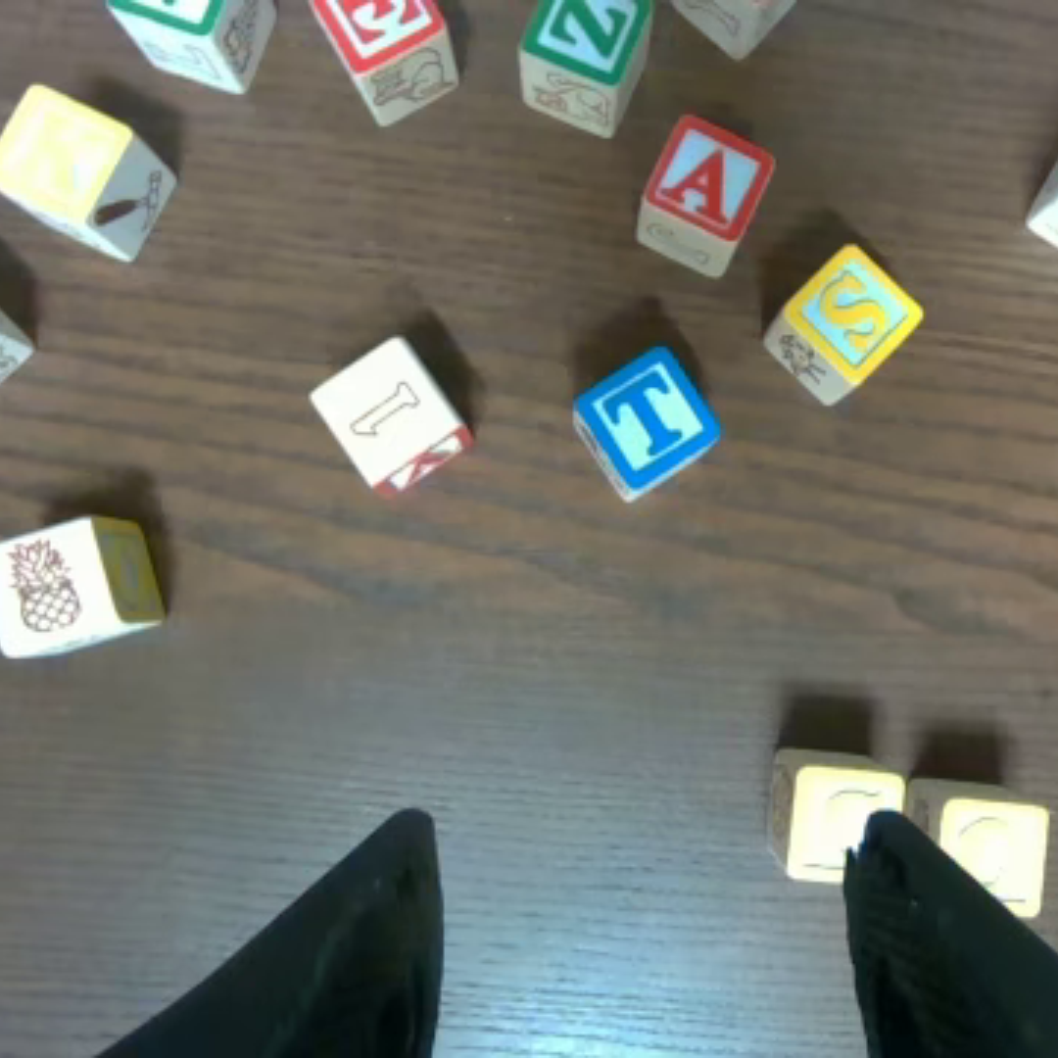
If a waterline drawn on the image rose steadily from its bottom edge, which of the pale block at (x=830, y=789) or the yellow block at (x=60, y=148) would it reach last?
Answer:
the yellow block
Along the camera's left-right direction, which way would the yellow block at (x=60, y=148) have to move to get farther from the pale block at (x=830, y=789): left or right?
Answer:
left
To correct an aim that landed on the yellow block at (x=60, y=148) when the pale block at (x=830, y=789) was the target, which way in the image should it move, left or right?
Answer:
right
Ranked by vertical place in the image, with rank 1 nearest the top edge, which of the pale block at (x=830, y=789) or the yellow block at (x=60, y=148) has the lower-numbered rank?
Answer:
the yellow block
